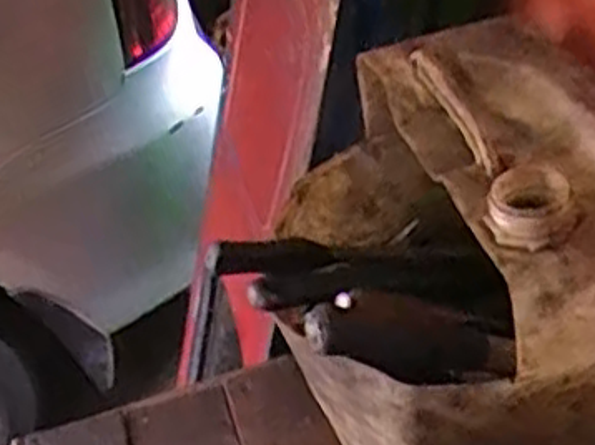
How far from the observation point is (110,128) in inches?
59.16

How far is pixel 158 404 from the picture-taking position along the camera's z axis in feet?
3.030

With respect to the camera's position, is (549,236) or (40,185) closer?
(549,236)

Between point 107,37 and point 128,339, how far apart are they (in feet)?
1.695

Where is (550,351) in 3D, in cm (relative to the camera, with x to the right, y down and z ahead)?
(16.7, 8.5, 63.1)

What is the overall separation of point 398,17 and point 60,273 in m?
0.826

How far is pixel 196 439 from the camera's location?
0.875 m

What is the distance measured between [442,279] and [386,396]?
0.659 feet

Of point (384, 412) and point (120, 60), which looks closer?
point (384, 412)

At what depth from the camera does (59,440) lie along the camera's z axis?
2.918ft

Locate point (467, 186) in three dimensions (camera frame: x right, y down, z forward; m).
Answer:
(0.119, -0.025, 0.675)

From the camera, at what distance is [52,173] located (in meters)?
1.510

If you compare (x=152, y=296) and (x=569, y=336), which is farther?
(x=152, y=296)

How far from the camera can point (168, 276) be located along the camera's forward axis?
1.649 metres

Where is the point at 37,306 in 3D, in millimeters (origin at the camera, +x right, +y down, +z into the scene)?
(-417, 135, 1537)

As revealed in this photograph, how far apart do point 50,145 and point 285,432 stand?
793 millimetres

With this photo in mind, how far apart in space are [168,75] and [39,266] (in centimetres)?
36.3

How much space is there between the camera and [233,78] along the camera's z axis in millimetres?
1207

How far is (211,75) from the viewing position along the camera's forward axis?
5.067 ft

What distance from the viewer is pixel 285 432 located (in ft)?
2.842

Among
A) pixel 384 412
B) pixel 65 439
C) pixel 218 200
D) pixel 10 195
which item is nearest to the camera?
pixel 384 412

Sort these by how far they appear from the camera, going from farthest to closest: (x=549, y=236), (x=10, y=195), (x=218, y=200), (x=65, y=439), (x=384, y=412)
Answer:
1. (x=10, y=195)
2. (x=218, y=200)
3. (x=65, y=439)
4. (x=384, y=412)
5. (x=549, y=236)

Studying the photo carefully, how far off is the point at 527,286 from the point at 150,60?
99.3cm
